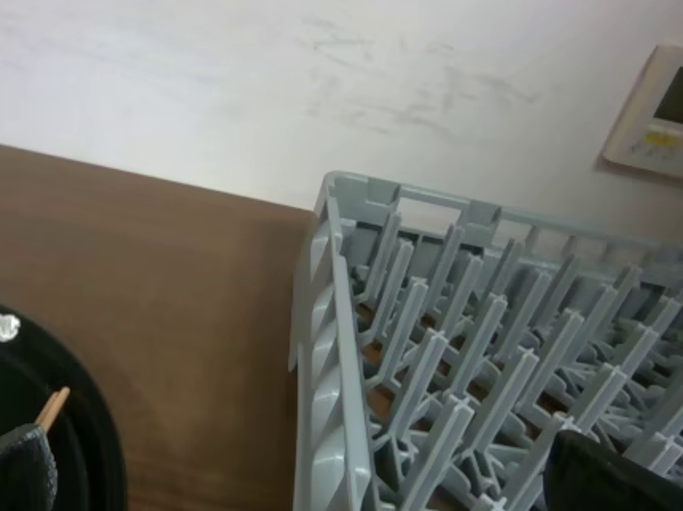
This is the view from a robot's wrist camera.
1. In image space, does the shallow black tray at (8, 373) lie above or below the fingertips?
Above
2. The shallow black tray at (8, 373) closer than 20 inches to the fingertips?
Yes
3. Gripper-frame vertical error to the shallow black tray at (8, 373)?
Down by 4.5 inches
